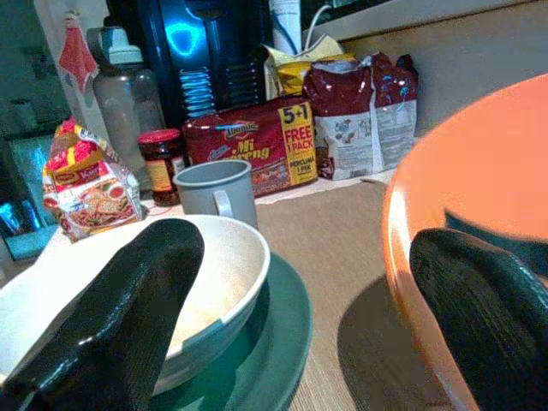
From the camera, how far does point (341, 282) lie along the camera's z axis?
11.31 inches

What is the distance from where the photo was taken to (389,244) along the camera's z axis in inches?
5.72

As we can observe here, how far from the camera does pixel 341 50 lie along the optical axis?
66.1 cm

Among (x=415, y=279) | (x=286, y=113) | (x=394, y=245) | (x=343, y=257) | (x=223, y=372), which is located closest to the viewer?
(x=415, y=279)

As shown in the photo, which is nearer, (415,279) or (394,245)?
(415,279)

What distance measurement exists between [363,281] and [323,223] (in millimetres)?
121

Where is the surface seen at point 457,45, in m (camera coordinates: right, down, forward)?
(0.235, -0.208, 0.454)

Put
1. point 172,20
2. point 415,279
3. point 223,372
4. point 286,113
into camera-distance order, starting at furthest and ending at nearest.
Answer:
point 172,20 → point 286,113 → point 223,372 → point 415,279

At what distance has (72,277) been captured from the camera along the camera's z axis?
237mm

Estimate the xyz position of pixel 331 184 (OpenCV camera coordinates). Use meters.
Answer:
(0.082, -0.031, 0.525)

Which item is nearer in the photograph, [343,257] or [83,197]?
[343,257]

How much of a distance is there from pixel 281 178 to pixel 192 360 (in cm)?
37.3

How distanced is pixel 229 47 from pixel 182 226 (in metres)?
0.615

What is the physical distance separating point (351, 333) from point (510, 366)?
0.595 feet

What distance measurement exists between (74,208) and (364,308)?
359mm

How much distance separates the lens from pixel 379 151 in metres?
0.533

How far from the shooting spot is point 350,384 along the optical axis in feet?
0.659

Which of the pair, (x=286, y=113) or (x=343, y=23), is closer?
(x=286, y=113)

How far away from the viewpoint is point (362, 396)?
7.60 inches

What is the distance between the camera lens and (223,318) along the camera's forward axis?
0.165 m

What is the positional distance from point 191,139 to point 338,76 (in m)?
0.229

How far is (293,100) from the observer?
509mm

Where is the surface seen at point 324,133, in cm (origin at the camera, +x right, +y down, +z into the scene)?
(6.9, -10.7, 52.0)
